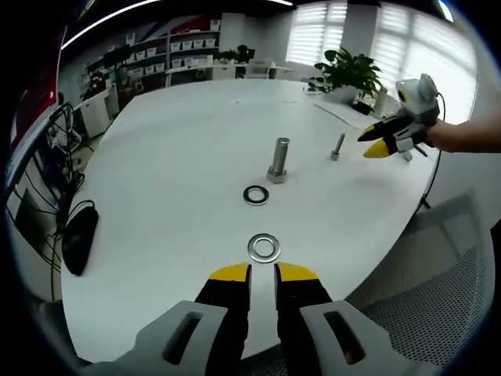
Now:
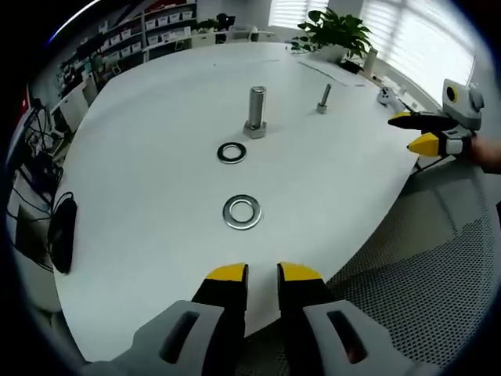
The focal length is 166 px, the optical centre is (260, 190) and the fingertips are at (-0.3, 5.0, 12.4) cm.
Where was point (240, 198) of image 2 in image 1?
[263, 236]
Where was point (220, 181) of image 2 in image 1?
[244, 220]
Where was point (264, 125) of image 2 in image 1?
[285, 172]
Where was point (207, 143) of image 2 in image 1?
[233, 183]
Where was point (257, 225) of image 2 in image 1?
[276, 259]
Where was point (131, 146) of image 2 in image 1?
[157, 172]
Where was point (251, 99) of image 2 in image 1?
[276, 149]
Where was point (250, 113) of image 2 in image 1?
[274, 160]
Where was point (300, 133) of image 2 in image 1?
[315, 180]
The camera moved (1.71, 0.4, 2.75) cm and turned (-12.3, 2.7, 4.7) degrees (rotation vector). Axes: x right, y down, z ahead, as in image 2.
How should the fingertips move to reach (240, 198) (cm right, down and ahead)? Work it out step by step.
Match in image 1: (263, 236)
Lens distortion: small
With the camera's turn undone = (263, 236) rotated by (12.3, -2.7, -4.7) degrees = (257, 199)
Shift in x = 257 − 240 = 17 px
Pixels from centre = 257 − 260 = -3 px
Depth = (focal length × move right − pixels from centre × move ahead) / shift = (166 × 1.71 − (-3) × 2.75) / 17 = (283.86 − (-8.25)) / 17 = 292.11 / 17 = 17.2 cm
Right of the camera = (x − centre x) × depth / focal length = (240 − 260) × 17.2 / 166 = -2.1 cm
Down from the camera = (y − centre y) × depth / focal length = (198 − 190) × 17.2 / 166 = 0.8 cm
From the fingertips = (right, down, depth) − fingertips = (-2.1, 0.8, 17.2) − (-0.3, 5.0, 12.4) = (-1.8, -4.2, 4.8) cm
If I closed now, would that point be between the fingertips? no
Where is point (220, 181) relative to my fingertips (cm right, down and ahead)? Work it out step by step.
Match in image 1: (244, 220)
Lens distortion: too large to triangulate
Depth ≈ 17.7 cm
Right of the camera = (x − centre x) × depth / focal length = (220 − 260) × 17.7 / 166 = -4.3 cm
Down from the camera = (y − centre y) × depth / focal length = (181 − 190) × 17.7 / 166 = -1.0 cm
From the fingertips = (right, down, depth) − fingertips = (-4.3, -1.0, 17.7) − (-0.3, 5.0, 12.4) = (-4.0, -6.0, 5.3) cm
If I closed now, would that point be between the fingertips? no
